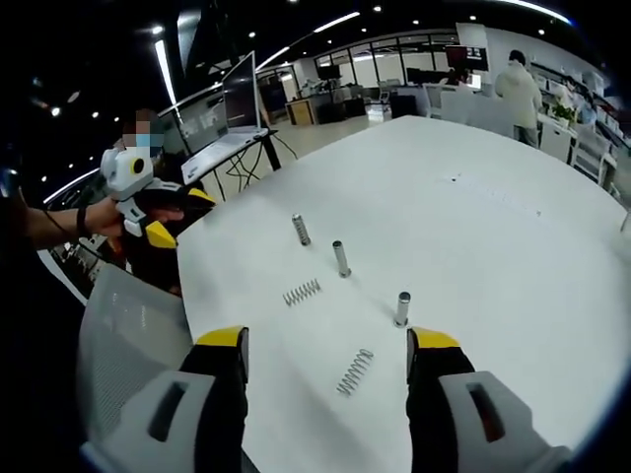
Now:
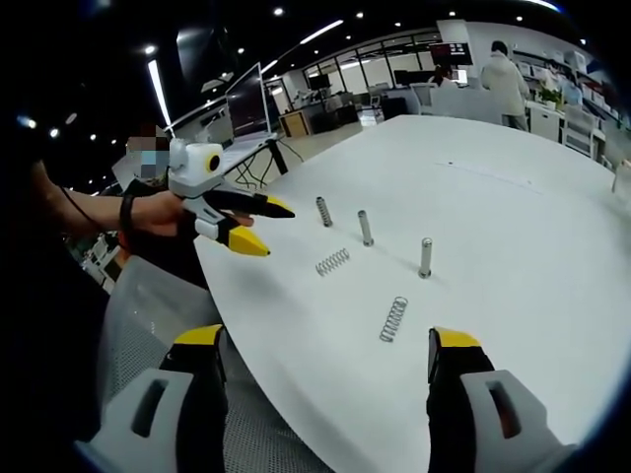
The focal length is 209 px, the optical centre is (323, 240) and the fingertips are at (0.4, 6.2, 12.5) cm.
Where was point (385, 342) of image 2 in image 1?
[341, 395]
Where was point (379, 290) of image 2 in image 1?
[347, 332]
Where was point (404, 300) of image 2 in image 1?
[370, 352]
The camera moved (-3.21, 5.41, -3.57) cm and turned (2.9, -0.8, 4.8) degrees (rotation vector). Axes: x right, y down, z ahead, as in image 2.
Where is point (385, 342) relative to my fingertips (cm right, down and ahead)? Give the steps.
Same point in image 1: (341, 395)
Lens distortion: too large to triangulate
Depth ≈ 20.0 cm
Right of the camera ≈ 6.6 cm
Down from the camera ≈ 11.0 cm
Offset = (right, down, depth) − fingertips = (6.6, 11.0, 20.0) − (0.4, 6.2, 12.5) = (6.2, 4.8, 7.5) cm
Would closing now pinch that exact spot? no
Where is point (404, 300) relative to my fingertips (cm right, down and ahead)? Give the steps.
Same point in image 1: (370, 352)
Lens distortion: too large to triangulate
Depth ≈ 22.8 cm
Right of the camera ≈ 9.6 cm
Down from the camera ≈ 7.0 cm
Offset = (right, down, depth) − fingertips = (9.6, 7.0, 22.8) − (0.4, 6.2, 12.5) = (9.2, 0.8, 10.3) cm
Would closing now pinch that exact spot? no
